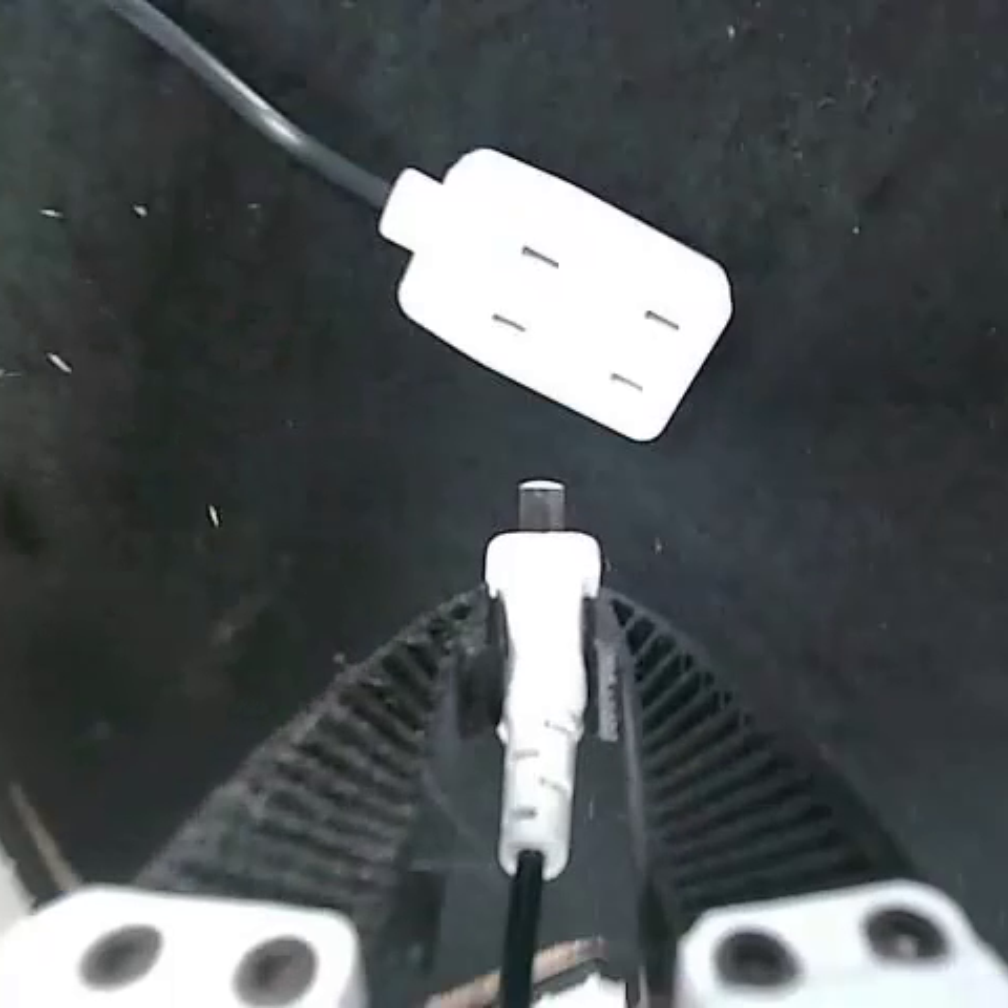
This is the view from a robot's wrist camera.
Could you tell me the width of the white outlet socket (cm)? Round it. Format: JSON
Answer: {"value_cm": 3}
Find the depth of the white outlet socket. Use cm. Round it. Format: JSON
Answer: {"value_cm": 15}
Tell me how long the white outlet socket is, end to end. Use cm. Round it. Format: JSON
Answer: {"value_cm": 6}
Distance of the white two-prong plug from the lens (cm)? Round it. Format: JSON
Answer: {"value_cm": 11}
